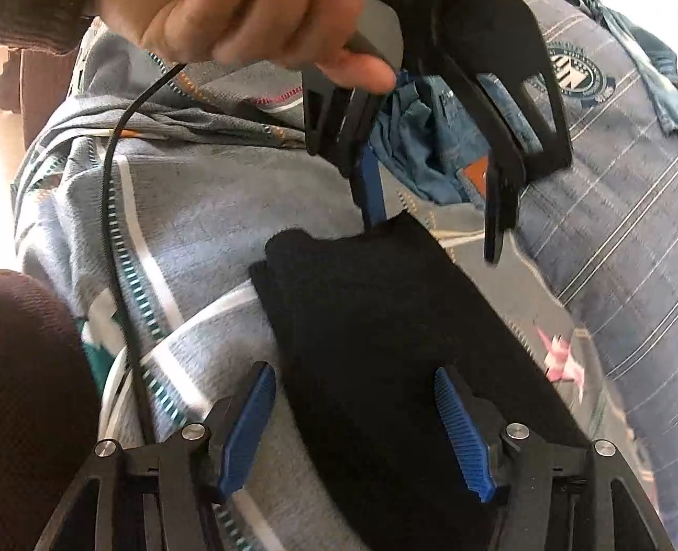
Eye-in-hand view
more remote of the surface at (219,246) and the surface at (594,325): surface at (594,325)
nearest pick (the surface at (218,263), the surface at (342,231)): surface at (218,263)
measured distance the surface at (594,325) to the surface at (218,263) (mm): 493
